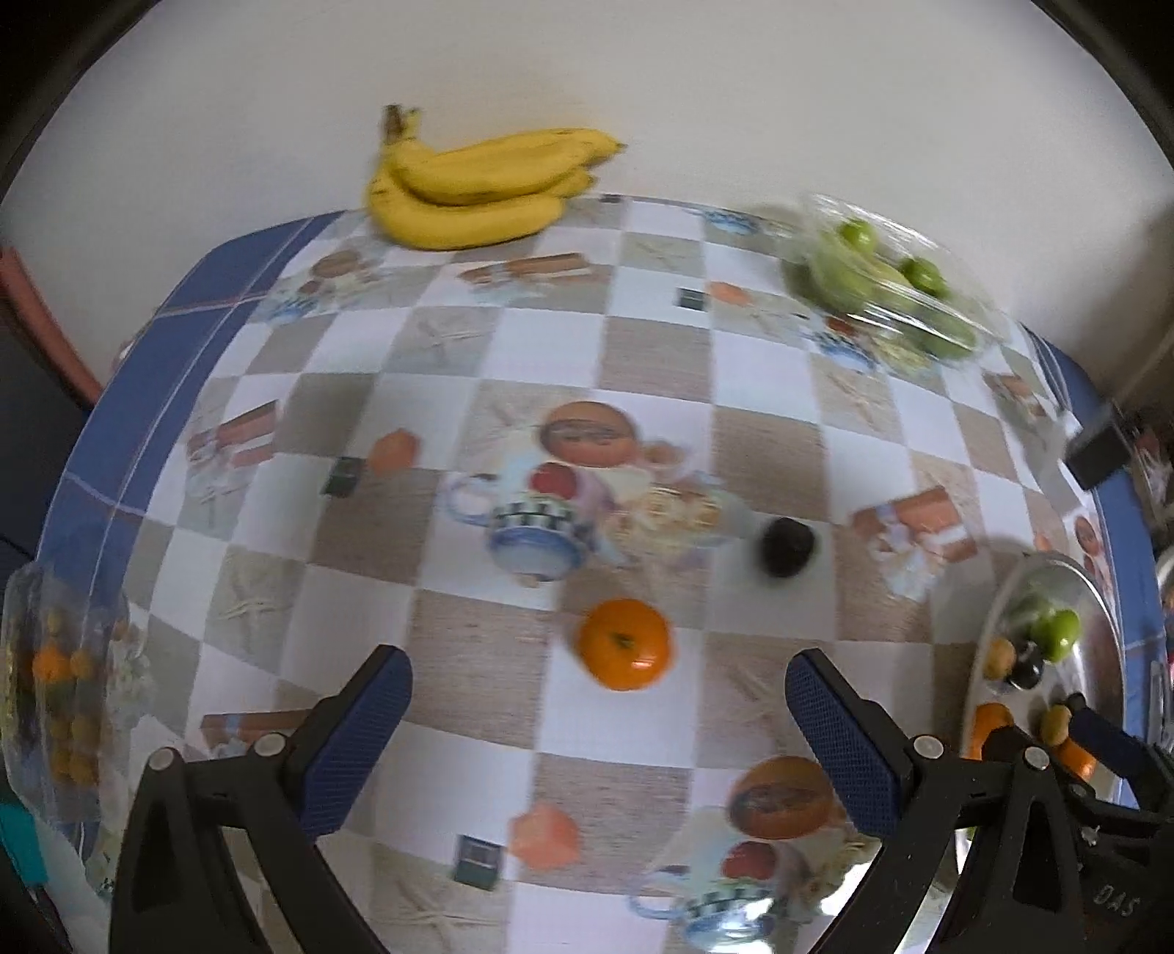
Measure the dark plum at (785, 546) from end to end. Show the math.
Actual size ≈ 2.9 cm
Edge pixels: (766, 576), (802, 522)
Size in the image = √((802 - 766)² + (576 - 522)²) = 65 px
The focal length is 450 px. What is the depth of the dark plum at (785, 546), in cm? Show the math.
Depth = focal length × actual size / size in the image = 450 × 2.9 / 65 = 20.1 cm
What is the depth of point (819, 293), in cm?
27.4
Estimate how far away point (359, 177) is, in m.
0.321
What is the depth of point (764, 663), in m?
0.183
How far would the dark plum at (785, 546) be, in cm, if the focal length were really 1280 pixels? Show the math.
Depth = focal length × actual size / size in the image = 1280 × 2.9 / 65 = 57.1 cm
